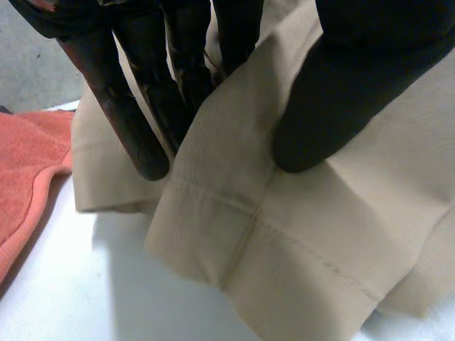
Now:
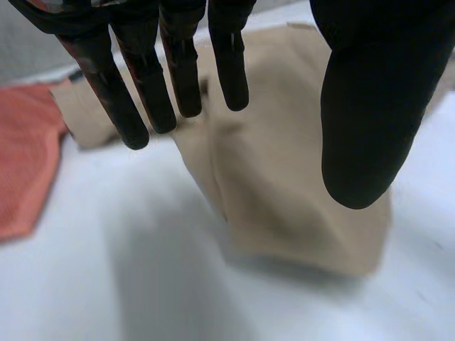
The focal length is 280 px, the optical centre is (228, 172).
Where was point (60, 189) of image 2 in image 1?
[31, 265]
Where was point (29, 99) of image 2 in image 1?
[35, 128]
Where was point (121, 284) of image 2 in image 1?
out of view
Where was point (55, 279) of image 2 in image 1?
out of view
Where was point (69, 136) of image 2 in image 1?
[70, 177]
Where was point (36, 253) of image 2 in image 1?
out of view
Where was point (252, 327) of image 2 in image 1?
out of view
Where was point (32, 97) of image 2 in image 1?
[41, 126]
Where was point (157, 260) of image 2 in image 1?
out of view
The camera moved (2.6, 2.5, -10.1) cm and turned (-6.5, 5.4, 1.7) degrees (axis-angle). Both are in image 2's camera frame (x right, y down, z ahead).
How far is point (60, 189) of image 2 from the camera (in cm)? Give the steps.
Match in image 1: (31, 265)
Lens distortion: small
With the camera's turn undone = (31, 265) rotated by (6.5, -5.4, -1.7) degrees = (-1, 243)
Disparity in x = -1 − 60 = -61 px
Pixels from centre = -1 − 228 = -229 px
Depth = (focal length × move right − pixels from centre × move ahead) / disparity = (280 × 2.6 − (-229) × (-10.1)) / (-61) = (728 − 2312.9) / (-61) = -1584.9 / (-61) = 26.0 cm
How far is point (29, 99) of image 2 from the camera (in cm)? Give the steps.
Match in image 1: (35, 128)
Lens distortion: small
With the camera's turn undone = (35, 128) rotated by (6.5, -5.4, -1.7) degrees = (-14, 97)
Disparity in x = -14 − 29 = -43 px
Pixels from centre = -14 − 228 = -242 px
Depth = (focal length × move right − pixels from centre × move ahead) / disparity = (280 × 2.6 − (-242) × (-10.1)) / (-43) = (728 − 2444.2) / (-43) = -1716.2 / (-43) = 39.9 cm
